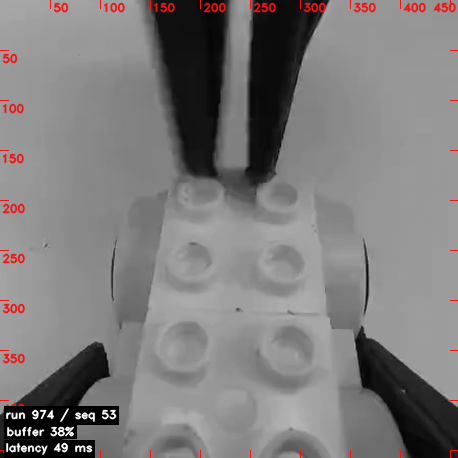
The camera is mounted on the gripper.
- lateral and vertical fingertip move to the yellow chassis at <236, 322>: right: 0.1 centimeters and up: 2.9 centimeters
